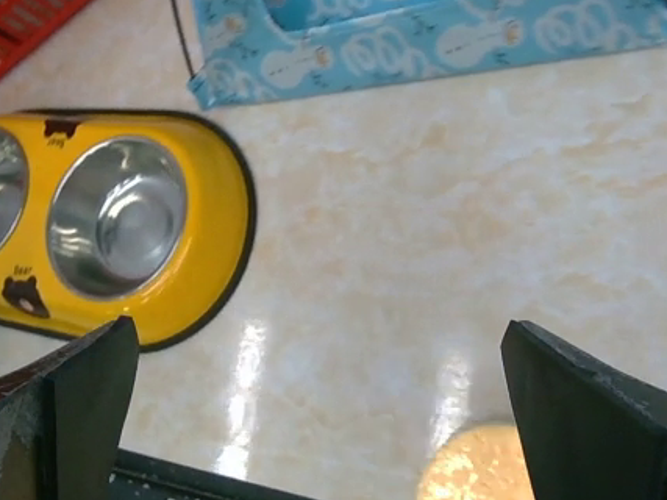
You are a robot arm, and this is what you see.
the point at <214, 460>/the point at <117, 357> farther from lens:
the point at <214, 460>
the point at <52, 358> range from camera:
113 mm
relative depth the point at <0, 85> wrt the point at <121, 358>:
511 mm
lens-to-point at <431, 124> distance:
468 mm
